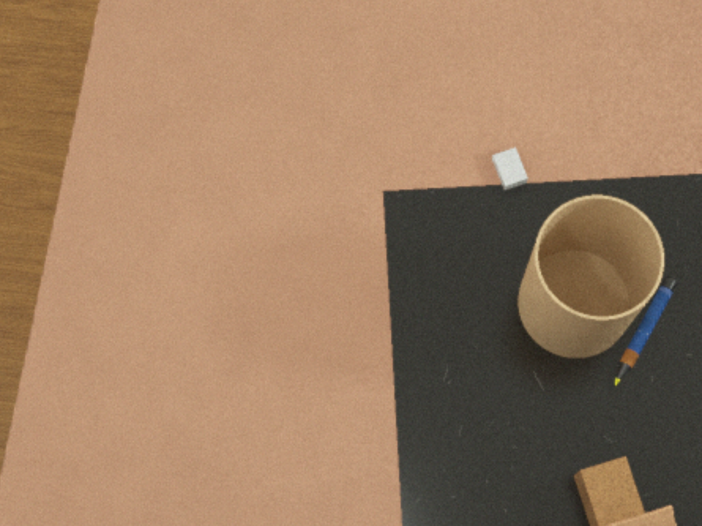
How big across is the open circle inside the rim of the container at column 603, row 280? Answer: 103 millimetres
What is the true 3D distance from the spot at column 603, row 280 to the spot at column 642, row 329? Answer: 61 millimetres
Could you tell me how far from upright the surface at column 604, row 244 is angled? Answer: 0 degrees
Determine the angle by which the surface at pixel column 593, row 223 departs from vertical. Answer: 0 degrees
